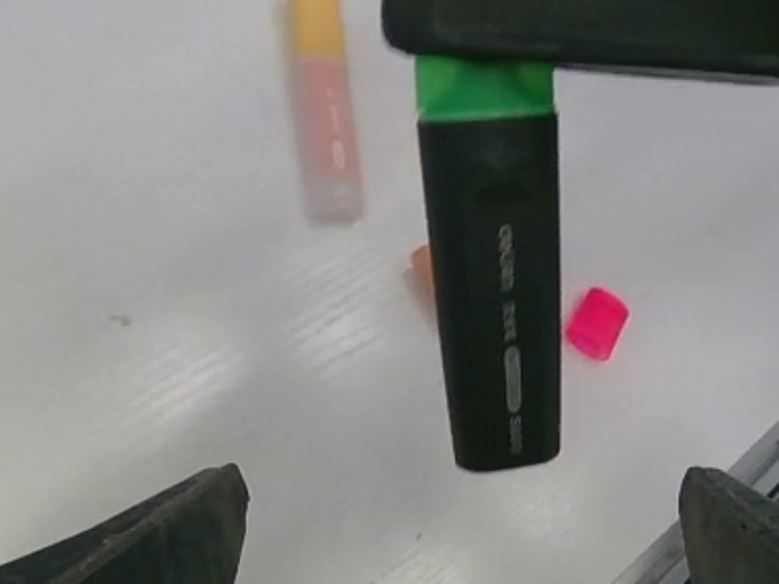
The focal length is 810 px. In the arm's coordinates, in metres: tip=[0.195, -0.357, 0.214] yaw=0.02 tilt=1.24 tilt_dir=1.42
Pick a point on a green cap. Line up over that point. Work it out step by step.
Green cap: pixel (454, 87)
Where the gripper would land: (263, 572)
Error right in the picture ≈ -0.013 m (measured parallel to the ground, though from here the point appears right of the landing spot)
Error up in the picture ≈ 0.066 m
Picture right, in the arm's axes = (cos(yaw), sin(yaw)) = (cos(0.02), sin(0.02)) = (1.000, 0.020)
Picture up, in the arm's axes = (-sin(yaw), cos(yaw)) = (-0.020, 1.000)
Move = error right × picture right + error up × picture up = -0.013 × (1.000, 0.020) + 0.066 × (-0.020, 1.000) = (-0.014, 0.066) m
Target = tip + move = (0.195, -0.357) + (-0.014, 0.066) = (0.181, -0.291) m
Length of the move = √((-0.014)² + 0.066²) = 0.067 m
Lined up before moving (within 0.02 m)? 0.067 ≥ 0.02, so no
